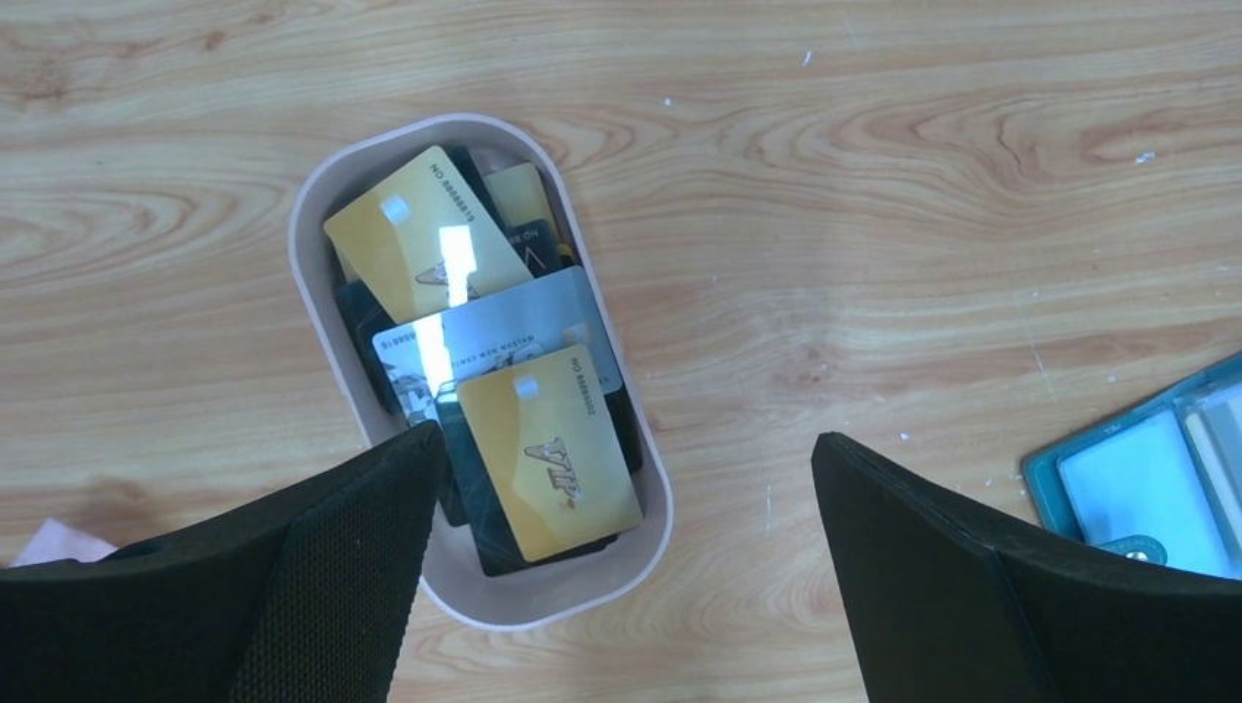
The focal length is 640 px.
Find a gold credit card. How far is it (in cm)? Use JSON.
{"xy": [532, 406], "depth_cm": 25.2}
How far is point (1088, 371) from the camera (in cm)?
29.5
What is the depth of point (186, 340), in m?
0.26
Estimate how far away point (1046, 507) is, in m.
0.29
